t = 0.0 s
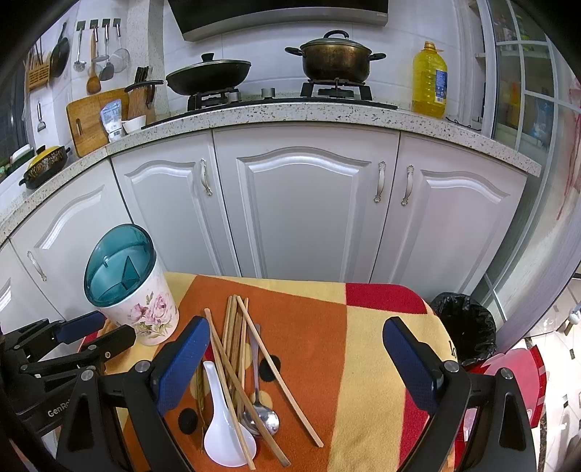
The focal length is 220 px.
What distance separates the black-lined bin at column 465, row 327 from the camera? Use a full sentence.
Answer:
The depth of the black-lined bin at column 465, row 327 is 55.7 cm.
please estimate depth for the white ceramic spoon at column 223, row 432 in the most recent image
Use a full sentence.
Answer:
The distance between the camera and the white ceramic spoon at column 223, row 432 in the most recent image comes out to 17.3 cm.
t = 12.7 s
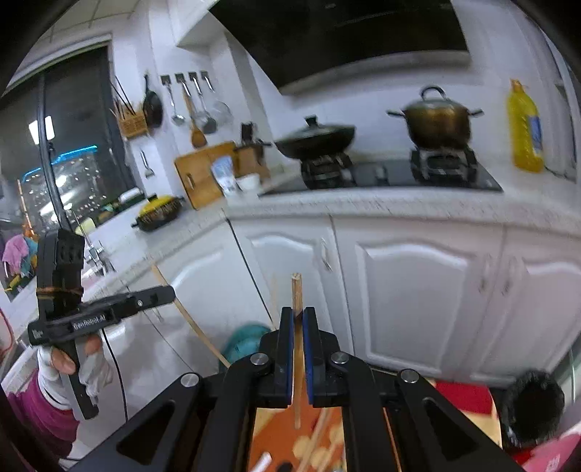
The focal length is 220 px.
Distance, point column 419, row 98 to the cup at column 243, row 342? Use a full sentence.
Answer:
Between point column 419, row 98 and the cup at column 243, row 342, the distance is 106.9 cm.
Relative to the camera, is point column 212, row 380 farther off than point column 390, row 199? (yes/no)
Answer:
no
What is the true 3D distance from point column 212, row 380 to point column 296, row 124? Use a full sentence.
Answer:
The segment joining point column 212, row 380 and point column 296, row 124 has a length of 124.6 cm.
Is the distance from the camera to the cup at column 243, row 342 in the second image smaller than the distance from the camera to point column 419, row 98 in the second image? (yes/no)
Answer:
yes
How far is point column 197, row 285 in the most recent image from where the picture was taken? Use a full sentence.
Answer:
The photo places point column 197, row 285 in the most recent image at a depth of 78.3 cm.
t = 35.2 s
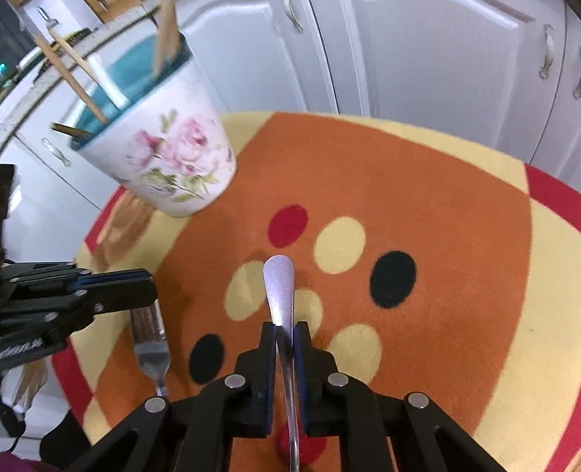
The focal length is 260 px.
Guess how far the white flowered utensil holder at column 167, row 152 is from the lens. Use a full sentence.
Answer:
The photo places the white flowered utensil holder at column 167, row 152 at a depth of 15.8 cm.
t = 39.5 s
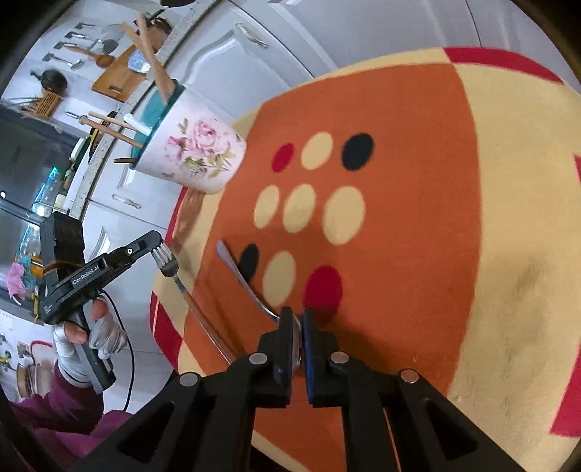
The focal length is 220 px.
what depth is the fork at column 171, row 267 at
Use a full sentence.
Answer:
The camera is separated from the fork at column 171, row 267 by 22.4 cm.
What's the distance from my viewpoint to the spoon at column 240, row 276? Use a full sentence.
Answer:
The spoon at column 240, row 276 appears at a camera distance of 19.1 cm.
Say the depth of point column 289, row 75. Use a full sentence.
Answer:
Seen from the camera, point column 289, row 75 lies at a depth of 46.6 cm.
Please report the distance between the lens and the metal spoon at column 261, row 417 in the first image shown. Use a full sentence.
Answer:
Relative to the camera, the metal spoon at column 261, row 417 in the first image shown sits at a depth of 19.6 cm.
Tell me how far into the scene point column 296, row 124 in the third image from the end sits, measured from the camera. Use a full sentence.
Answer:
Seen from the camera, point column 296, row 124 in the third image from the end lies at a depth of 105.6 cm.
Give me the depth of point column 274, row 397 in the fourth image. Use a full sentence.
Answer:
Looking through the camera, point column 274, row 397 in the fourth image is about 6.7 cm away.
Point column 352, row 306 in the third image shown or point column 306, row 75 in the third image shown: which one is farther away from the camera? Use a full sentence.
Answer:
In terms of distance to the camera, between point column 352, row 306 in the third image shown and point column 306, row 75 in the third image shown the larger belongs to point column 306, row 75 in the third image shown.
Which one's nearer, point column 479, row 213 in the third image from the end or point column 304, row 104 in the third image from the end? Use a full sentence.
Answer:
Comparing point column 479, row 213 in the third image from the end with point column 304, row 104 in the third image from the end, the nearer to the camera is point column 479, row 213 in the third image from the end.
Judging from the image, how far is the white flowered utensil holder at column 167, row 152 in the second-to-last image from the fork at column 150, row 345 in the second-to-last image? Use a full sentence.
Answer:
distance from the white flowered utensil holder at column 167, row 152 in the second-to-last image to the fork at column 150, row 345 in the second-to-last image is roughly 13.1 cm
